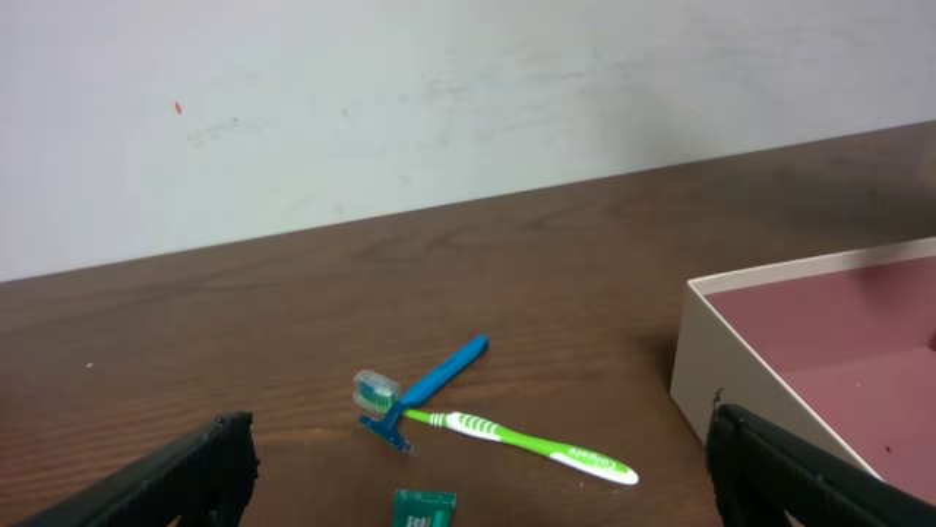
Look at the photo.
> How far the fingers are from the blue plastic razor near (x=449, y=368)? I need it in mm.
255 mm
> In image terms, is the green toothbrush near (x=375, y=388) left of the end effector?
Yes
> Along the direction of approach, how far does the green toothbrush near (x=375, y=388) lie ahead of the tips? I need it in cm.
17.9 cm
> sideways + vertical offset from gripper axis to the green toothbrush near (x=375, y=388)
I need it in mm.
65 mm to the left and 143 mm down
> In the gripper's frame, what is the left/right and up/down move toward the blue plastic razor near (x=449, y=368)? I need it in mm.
16 mm to the left and 148 mm down
